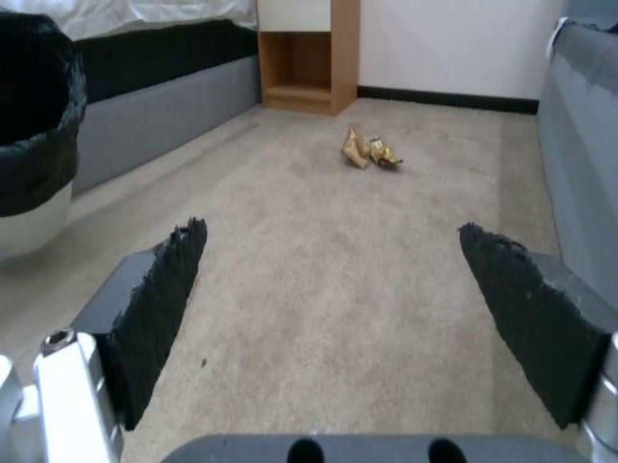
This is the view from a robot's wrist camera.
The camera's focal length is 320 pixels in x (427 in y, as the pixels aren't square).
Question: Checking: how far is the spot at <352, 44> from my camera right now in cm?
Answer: 155.0

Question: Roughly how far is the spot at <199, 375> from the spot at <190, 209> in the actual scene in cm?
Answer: 47.0

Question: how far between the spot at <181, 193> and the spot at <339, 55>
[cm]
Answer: 89.0

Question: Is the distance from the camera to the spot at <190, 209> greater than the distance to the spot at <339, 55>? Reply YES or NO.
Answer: NO

